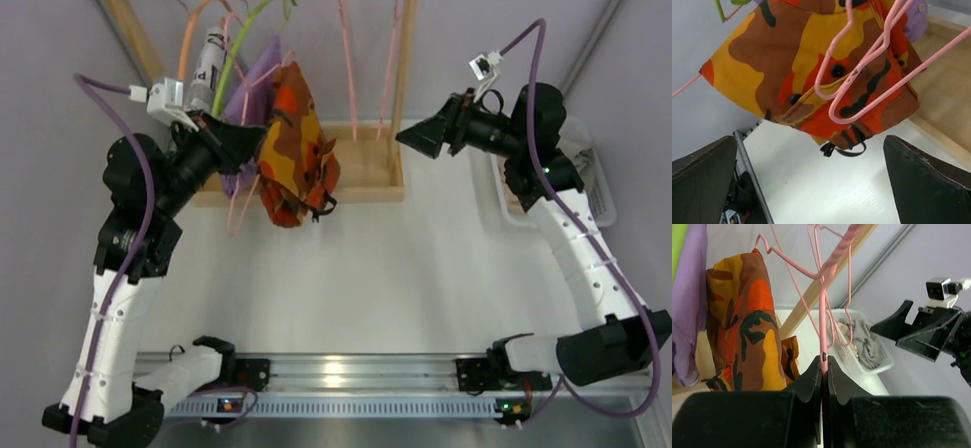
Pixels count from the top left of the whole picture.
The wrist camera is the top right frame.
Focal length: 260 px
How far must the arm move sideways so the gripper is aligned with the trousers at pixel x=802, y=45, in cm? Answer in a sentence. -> In the left-right direction, the trousers at pixel x=802, y=45 is displaced from the claw by 1.2 centimeters left.
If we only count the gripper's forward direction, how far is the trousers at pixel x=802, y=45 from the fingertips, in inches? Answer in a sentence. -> The trousers at pixel x=802, y=45 lies ahead of the gripper tips, along the gripper axis, by 7.3 inches.
